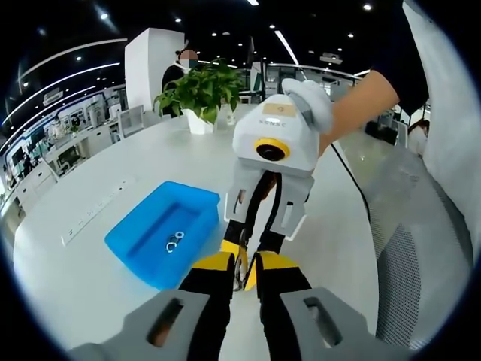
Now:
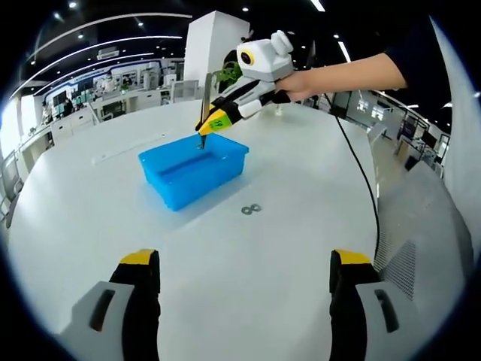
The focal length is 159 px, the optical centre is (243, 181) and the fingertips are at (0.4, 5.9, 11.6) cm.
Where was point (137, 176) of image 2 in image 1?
[111, 255]
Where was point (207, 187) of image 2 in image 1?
[190, 256]
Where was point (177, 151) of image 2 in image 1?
[142, 216]
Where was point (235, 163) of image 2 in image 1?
[211, 216]
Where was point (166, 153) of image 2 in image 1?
[131, 223]
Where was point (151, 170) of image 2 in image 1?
[121, 253]
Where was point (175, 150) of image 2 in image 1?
[139, 216]
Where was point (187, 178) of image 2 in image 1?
[164, 253]
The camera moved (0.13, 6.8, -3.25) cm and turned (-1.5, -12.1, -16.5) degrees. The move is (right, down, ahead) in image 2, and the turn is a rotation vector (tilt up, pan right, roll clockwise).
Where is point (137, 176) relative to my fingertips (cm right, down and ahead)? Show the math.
Same point in image 1: (111, 255)
Lens distortion: too large to triangulate
Depth by eye ≈ 26.1 cm
Right of the camera ≈ -20.9 cm
Down from the camera ≈ -1.0 cm
From the fingertips = (right, down, depth) - fingertips = (-20.9, -1.0, 26.1) - (0.4, 5.9, 11.6) = (-21.3, -6.9, 14.5) cm
If I closed now, would that point be between the fingertips? no
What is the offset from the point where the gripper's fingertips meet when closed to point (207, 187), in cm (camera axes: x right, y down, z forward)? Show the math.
Same point in image 1: (190, 256)
Lens distortion: too large to triangulate
Depth by eye ≈ 24.1 cm
Right of the camera ≈ -5.7 cm
Down from the camera ≈ 1.0 cm
From the fingertips = (right, down, depth) - fingertips = (-5.7, 1.0, 24.1) - (0.4, 5.9, 11.6) = (-6.1, -4.9, 12.5) cm
If I closed now, would that point be between the fingertips? no
